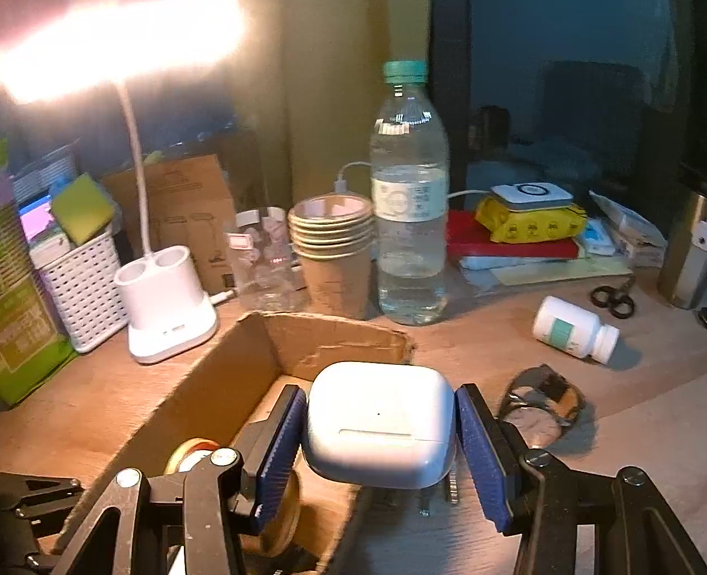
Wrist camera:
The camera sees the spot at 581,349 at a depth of 24.5cm.
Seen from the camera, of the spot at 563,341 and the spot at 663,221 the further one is the spot at 663,221.
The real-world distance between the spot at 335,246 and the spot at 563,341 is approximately 21.3cm.
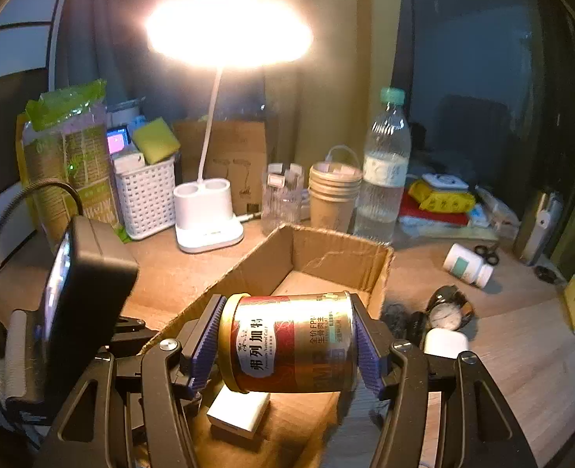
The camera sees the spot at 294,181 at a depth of 32.0cm.
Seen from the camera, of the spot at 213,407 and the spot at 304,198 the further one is the spot at 304,198.
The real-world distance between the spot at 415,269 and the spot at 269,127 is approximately 32.7cm.
